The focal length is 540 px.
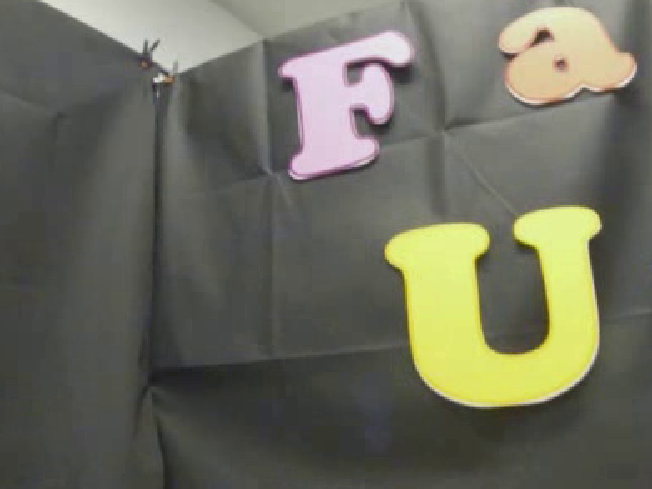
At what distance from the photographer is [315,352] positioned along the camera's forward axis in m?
0.903

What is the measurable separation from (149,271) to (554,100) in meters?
0.930

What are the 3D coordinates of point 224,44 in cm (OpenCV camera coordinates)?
(-55.5, -132.1, 282.9)

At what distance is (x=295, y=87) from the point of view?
45.32 inches

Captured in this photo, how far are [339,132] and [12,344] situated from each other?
767 mm

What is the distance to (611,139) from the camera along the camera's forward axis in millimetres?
772

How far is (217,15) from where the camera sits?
284.3cm

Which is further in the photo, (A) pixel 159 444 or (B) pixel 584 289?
(A) pixel 159 444

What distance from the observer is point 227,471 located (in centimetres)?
90.0

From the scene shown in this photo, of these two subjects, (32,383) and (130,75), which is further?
(130,75)

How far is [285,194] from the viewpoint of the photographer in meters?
1.059

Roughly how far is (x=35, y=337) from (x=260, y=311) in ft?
1.395

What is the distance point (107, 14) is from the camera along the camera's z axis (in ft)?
6.715

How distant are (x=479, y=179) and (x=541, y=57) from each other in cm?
30.2

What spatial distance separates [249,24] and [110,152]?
237.4cm

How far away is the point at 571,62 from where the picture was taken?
32.98 inches

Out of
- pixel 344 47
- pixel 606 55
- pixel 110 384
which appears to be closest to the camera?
pixel 606 55

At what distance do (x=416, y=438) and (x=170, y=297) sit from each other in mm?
625

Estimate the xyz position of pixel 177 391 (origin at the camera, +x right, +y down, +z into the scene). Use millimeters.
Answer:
(-303, 337, 1016)

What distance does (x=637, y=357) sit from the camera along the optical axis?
0.660 meters

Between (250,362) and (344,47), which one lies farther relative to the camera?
(344,47)

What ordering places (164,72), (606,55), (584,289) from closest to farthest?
(584,289) < (606,55) < (164,72)

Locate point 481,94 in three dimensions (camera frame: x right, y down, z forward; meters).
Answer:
(0.288, -0.321, 0.928)
